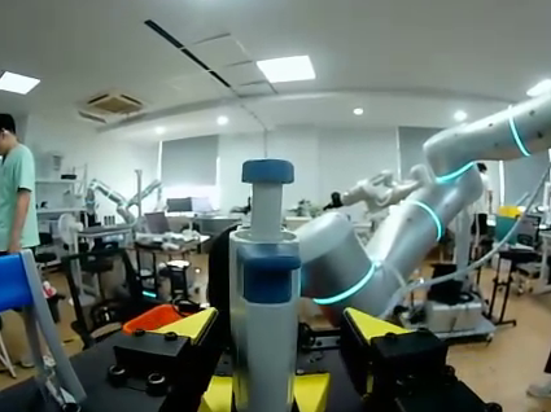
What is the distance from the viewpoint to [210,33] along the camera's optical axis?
2.120 m

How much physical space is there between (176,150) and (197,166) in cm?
67.0

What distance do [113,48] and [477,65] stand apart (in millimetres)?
3949

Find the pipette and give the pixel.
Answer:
(266,338)

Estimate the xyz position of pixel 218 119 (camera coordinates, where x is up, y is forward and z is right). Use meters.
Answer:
(1.500, 4.561, -0.992)

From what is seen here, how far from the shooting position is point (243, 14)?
6.216 ft

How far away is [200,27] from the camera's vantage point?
201.5 cm

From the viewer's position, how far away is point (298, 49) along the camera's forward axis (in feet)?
8.305

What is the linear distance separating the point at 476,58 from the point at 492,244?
6.653 feet

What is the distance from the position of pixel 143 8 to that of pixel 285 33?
1306 mm

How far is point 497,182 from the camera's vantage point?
438.5 centimetres

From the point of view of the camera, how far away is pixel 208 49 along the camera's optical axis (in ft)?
7.986

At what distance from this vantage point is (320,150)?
5.170m

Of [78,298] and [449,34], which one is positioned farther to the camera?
[449,34]

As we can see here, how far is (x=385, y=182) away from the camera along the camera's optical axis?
2.520 metres

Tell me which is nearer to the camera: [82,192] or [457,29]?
[457,29]

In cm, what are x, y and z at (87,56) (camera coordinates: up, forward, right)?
(155.6, 204.0, -195.0)

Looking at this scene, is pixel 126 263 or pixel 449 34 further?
pixel 449 34
